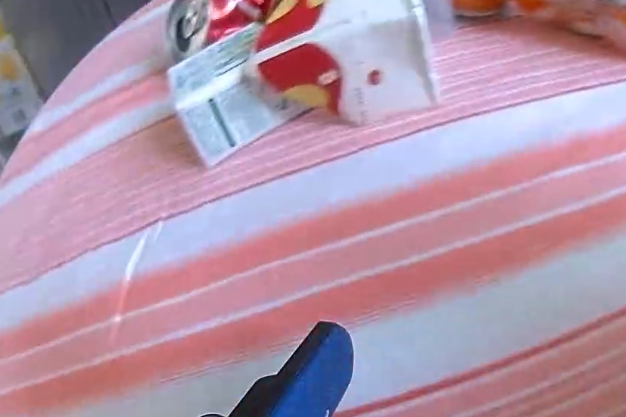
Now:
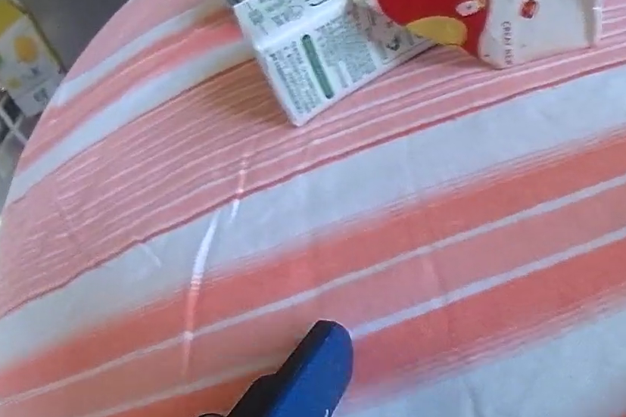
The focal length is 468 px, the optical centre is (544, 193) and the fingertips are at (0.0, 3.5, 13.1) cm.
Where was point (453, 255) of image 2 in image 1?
[301, 266]
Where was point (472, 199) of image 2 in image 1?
[319, 227]
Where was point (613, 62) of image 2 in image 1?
[448, 119]
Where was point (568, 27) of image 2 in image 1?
[411, 91]
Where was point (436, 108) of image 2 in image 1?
[307, 157]
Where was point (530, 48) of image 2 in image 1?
[381, 109]
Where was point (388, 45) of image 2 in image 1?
[277, 105]
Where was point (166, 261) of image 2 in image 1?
[108, 264]
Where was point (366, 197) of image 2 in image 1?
[252, 220]
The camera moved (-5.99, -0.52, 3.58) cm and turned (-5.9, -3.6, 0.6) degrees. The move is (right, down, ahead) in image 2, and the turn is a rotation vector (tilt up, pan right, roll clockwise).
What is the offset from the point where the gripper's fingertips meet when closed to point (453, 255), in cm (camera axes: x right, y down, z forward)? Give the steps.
In image 1: (301, 266)
Lens distortion: too large to triangulate
Estimated depth: about 13.5 cm
Right of the camera = (x - centre x) * depth / focal length = (453 - 544) * 13.5 / 468 = -2.6 cm
Down from the camera = (y - centre y) * depth / focal length = (255 - 193) * 13.5 / 468 = 1.8 cm
Offset = (right, down, depth) - fingertips = (-2.6, 1.8, 13.5) - (0.0, 3.5, 13.1) = (-2.6, -1.7, 0.4) cm
Between the fingers? maybe
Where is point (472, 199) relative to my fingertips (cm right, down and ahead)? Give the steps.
In image 1: (319, 227)
Lens distortion: too large to triangulate
Estimated depth: about 14.6 cm
Right of the camera = (x - centre x) * depth / focal length = (472 - 544) * 14.6 / 468 = -2.2 cm
Down from the camera = (y - centre y) * depth / focal length = (199 - 193) * 14.6 / 468 = 0.2 cm
Offset = (right, down, depth) - fingertips = (-2.2, 0.2, 14.6) - (0.0, 3.5, 13.1) = (-2.2, -3.3, 1.5) cm
Between the fingers? no
